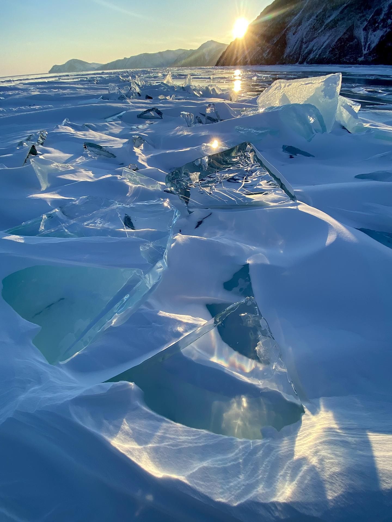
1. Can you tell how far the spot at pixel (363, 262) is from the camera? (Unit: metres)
1.77
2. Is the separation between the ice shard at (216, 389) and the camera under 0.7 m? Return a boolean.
false
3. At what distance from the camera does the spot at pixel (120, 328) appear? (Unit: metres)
1.59
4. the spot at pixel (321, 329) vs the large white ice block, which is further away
large white ice block
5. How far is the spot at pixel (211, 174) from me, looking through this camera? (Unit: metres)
2.72
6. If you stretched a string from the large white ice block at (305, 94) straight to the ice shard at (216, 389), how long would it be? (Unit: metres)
4.07
